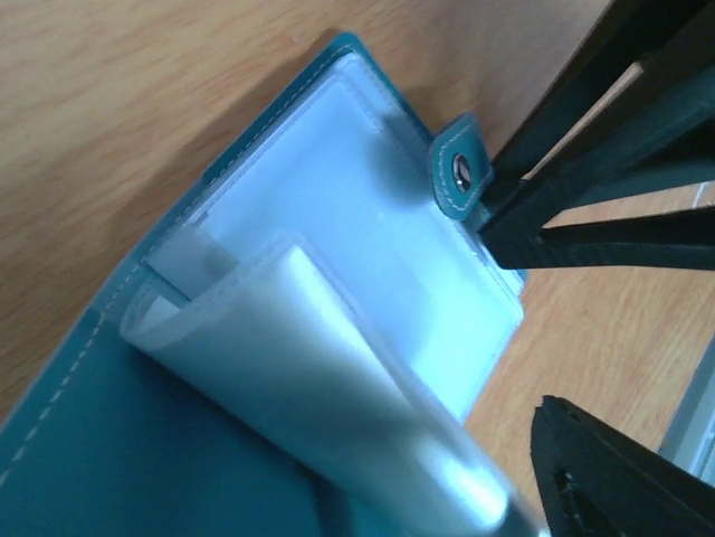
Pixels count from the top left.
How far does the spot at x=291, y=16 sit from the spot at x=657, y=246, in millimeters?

110 millimeters

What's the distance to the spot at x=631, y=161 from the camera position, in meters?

0.096 meters

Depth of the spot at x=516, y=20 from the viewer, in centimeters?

16.1 centimeters

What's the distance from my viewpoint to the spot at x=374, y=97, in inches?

4.6 inches

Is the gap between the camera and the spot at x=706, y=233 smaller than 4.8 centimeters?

Nope

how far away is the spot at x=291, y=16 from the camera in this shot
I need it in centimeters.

11.2 centimeters

